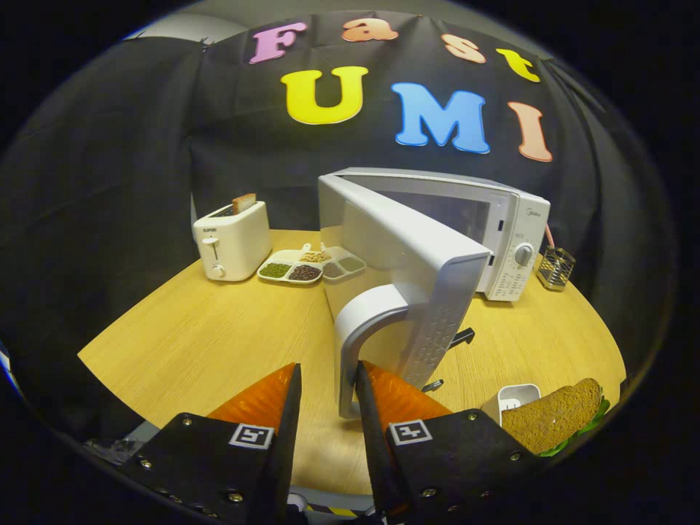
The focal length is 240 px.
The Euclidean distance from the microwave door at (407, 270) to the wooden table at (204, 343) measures 0.37 m.
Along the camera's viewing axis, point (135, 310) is 0.37 m out.
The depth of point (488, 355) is 0.29 m.
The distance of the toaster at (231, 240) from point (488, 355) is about 0.54 m.
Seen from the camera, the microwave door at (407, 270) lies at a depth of 0.12 m.
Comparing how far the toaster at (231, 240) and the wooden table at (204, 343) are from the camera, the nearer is the wooden table.
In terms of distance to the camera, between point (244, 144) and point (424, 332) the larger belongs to point (244, 144).
